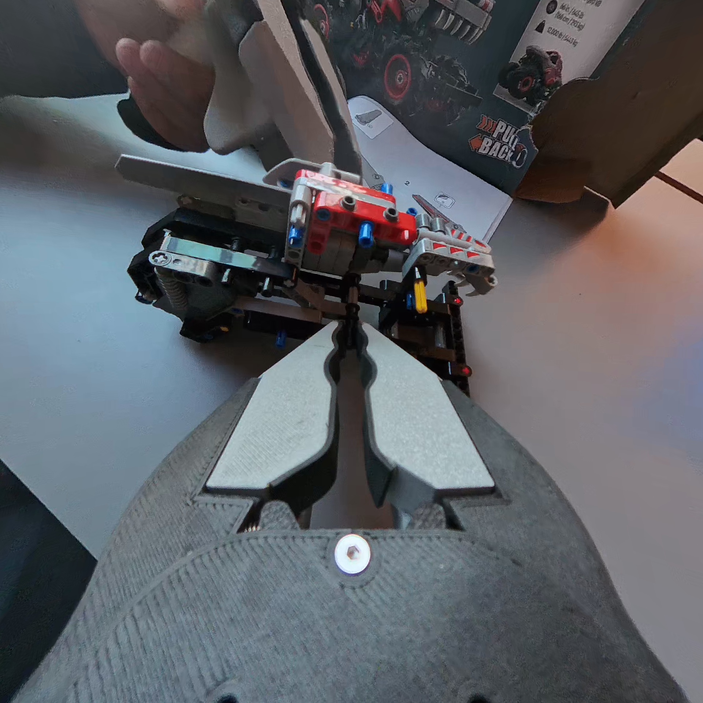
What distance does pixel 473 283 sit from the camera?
0.154m

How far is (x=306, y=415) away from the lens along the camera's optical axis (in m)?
0.082

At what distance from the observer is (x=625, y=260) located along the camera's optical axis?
10.74 inches

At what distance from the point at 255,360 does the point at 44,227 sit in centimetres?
15.7

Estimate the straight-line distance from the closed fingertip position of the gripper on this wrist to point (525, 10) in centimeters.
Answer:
24.7

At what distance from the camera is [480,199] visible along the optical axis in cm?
27.1

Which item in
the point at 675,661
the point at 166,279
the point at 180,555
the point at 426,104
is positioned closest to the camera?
the point at 180,555

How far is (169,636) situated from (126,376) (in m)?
0.149

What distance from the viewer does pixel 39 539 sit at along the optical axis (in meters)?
0.122

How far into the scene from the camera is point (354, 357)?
0.184 metres

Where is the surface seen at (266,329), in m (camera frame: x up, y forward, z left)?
(0.011, 0.153, 0.044)

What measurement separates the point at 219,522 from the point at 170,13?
214 millimetres

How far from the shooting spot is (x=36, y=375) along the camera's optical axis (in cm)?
14.7

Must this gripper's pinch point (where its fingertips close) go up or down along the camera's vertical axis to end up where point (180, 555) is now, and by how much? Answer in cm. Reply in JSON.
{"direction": "down", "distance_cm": 5.1}

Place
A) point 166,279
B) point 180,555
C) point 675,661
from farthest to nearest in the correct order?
1. point 675,661
2. point 166,279
3. point 180,555

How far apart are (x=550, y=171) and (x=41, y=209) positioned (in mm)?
422

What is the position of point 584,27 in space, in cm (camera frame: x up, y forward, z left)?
(20.8, 18.9, -15.0)

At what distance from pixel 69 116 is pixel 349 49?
23.7 cm

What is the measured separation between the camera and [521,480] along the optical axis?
6.6cm

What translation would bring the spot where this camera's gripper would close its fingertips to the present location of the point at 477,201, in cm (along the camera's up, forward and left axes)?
(12.3, 11.6, -11.5)

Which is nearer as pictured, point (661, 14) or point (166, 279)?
point (166, 279)

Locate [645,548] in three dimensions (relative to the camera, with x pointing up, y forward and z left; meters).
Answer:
(-0.109, 0.164, -0.163)

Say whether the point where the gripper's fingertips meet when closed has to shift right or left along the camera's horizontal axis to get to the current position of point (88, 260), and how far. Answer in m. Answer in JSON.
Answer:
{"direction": "left", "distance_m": 0.159}

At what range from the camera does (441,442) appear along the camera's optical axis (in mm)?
75

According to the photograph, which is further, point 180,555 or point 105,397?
point 105,397

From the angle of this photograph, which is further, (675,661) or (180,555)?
(675,661)

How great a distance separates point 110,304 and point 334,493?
164mm
